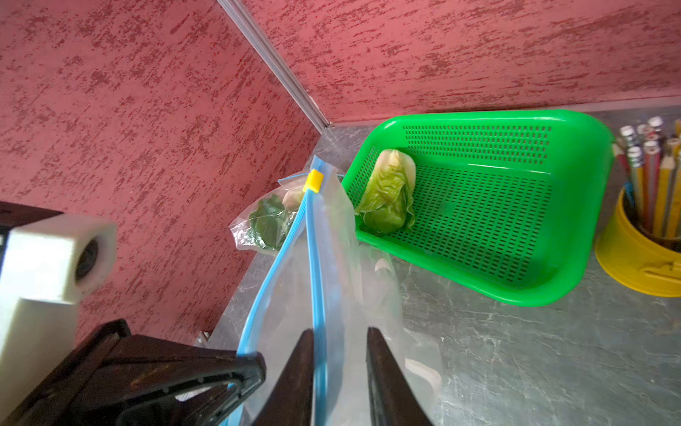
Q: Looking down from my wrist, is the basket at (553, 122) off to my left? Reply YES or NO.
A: NO.
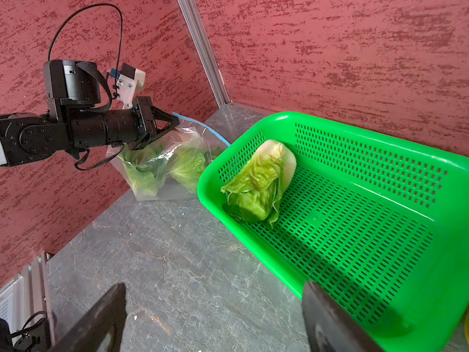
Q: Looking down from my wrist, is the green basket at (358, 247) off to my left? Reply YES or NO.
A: NO.
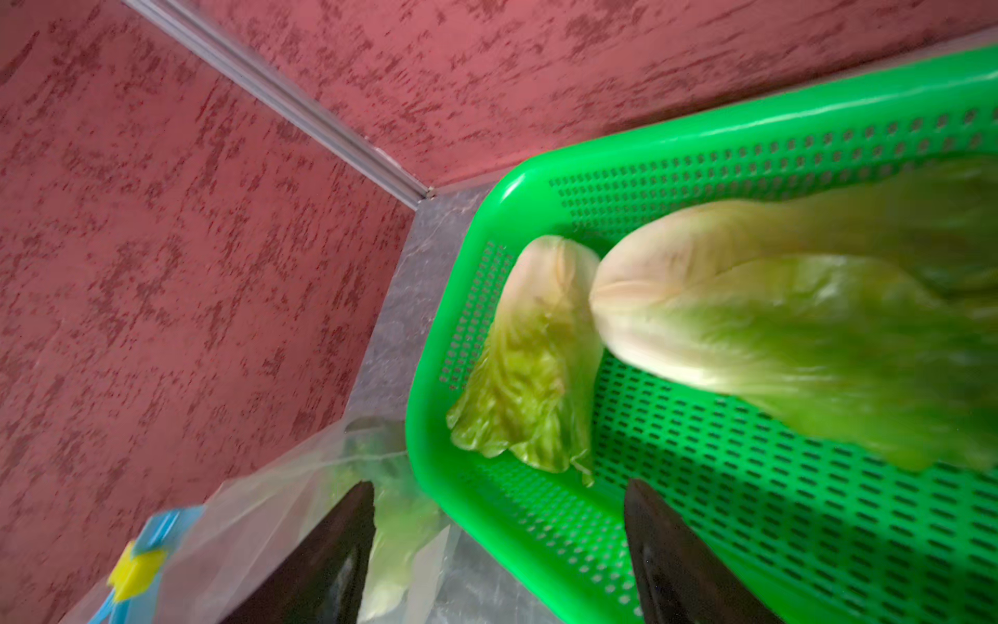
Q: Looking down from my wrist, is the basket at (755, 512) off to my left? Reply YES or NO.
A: NO.
